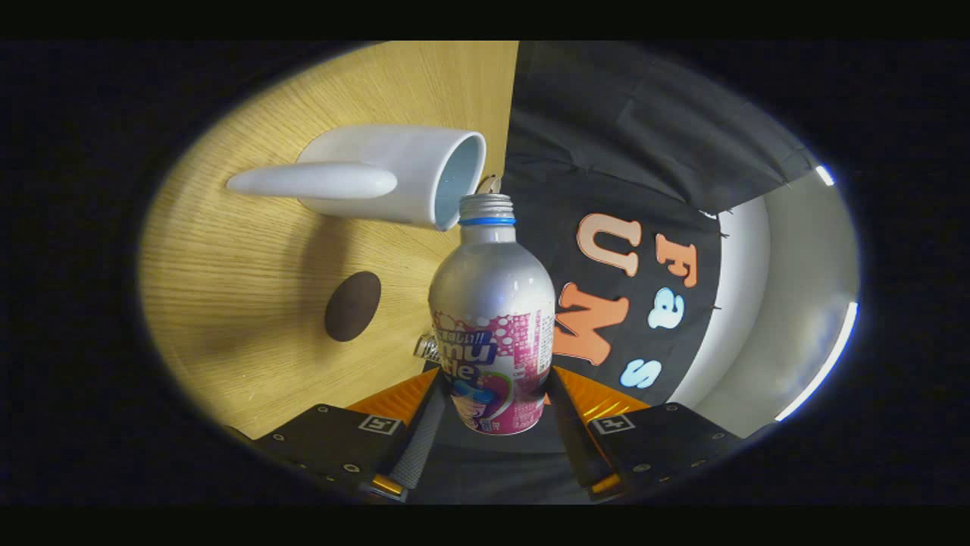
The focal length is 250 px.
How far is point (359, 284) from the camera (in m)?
0.270
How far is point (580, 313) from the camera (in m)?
0.852
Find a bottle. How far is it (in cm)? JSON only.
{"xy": [494, 319], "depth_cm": 10.4}
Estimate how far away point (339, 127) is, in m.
0.117
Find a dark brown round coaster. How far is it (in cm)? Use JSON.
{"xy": [353, 305], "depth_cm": 27.2}
